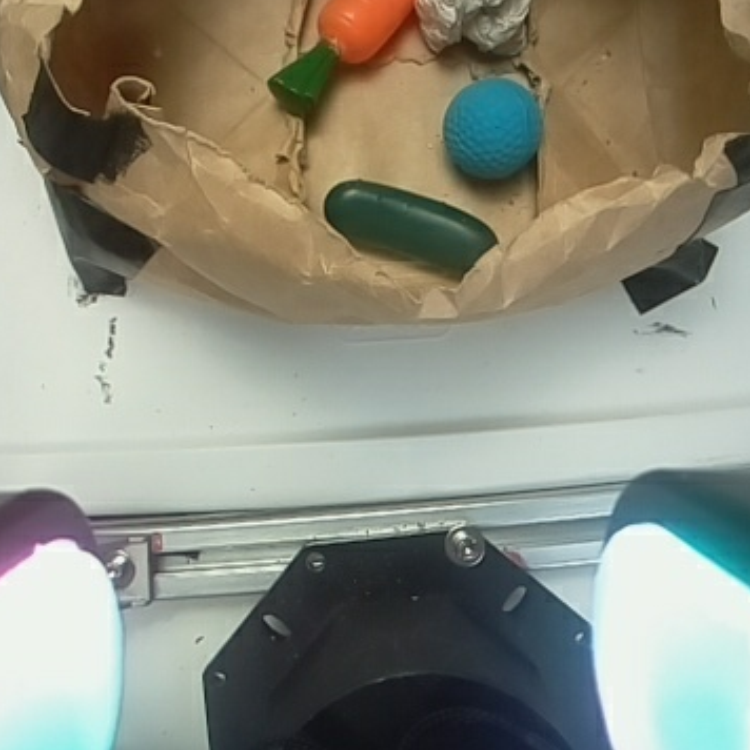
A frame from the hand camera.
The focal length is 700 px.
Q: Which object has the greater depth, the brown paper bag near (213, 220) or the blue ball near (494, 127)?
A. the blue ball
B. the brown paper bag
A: A.
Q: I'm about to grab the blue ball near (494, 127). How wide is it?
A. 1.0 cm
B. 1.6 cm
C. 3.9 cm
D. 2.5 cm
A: C.
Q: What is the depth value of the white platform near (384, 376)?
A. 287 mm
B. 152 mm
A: A.
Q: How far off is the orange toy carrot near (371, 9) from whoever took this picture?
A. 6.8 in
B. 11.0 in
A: B.
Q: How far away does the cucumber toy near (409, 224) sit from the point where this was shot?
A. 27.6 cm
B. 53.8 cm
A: A.
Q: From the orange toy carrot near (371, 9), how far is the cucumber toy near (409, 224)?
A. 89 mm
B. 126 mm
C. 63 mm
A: A.
